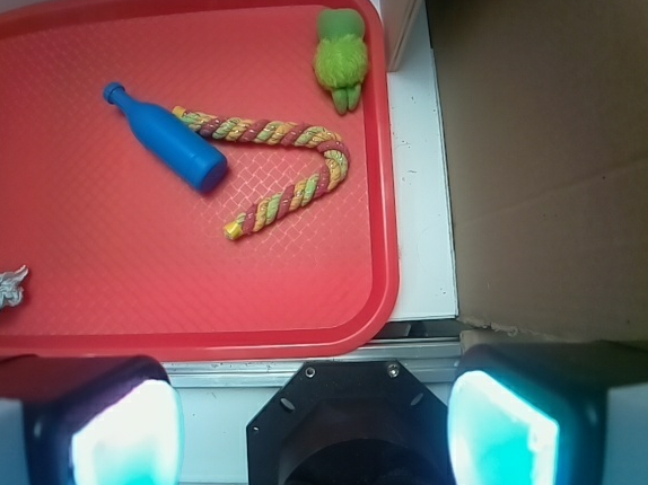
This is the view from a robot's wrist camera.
Operator: Can you measure the blue bottle at (168, 140) to the surface at (154, 258)? Use centimeters. Round it. Reply in plain English.
Robot: Close to 9 centimetres.
Operator: What's the camera's distance to the blue bottle at (168, 140)? Use centimeters. Round it. Reply in plain English.
Robot: Roughly 26 centimetres.
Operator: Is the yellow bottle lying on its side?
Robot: The bottle is lying on its side, but it is blue, not yellow.
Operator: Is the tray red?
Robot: Yes, the tray is red.
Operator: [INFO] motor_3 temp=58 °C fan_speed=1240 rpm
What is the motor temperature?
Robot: The motor temperature is 58 °C.
Operator: If I'm looking through this camera, how far away is the surface at (194, 476)? Use centimeters. Round it. Reply in plain English.
Robot: Roughly 27 centimetres.
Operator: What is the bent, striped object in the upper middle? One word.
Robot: Rope.
Operator: How far away does the surface at (121, 153) sit from the point where this was shot? Use centimeters. Round it. Reply in plain English.
Robot: The camera is 29 centimetres from the surface at (121, 153).
